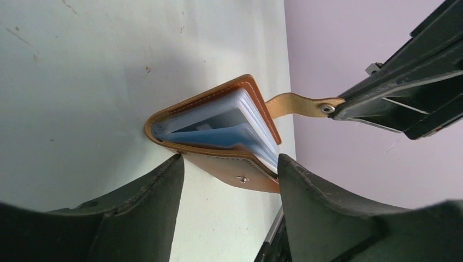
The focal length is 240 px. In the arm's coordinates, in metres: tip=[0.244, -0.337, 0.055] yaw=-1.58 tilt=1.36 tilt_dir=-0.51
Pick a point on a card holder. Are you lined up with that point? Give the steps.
Card holder: at (233, 165)
Spot straight below the gripper: (230, 159)
Offset right in the picture ≈ -0.011 m
Offset up in the picture ≈ -0.004 m
Picture right, in the arm's axes = (cos(yaw), sin(yaw)) = (cos(-1.58), sin(-1.58)) = (-0.009, -1.000)
Picture up, in the arm's axes = (-sin(yaw), cos(yaw)) = (1.000, -0.009)
Move = offset right × picture right + offset up × picture up = -0.011 × (-0.009, -1.000) + (-0.004) × (1.000, -0.009) = (-0.004, 0.011) m
New position = tip + move = (0.244, -0.337) + (-0.004, 0.011) = (0.240, -0.326) m
Length of the move = √((-0.004)² + 0.011²) = 0.012 m
Lined up (within 0.02 m)? 0.012 < 0.02, so yes
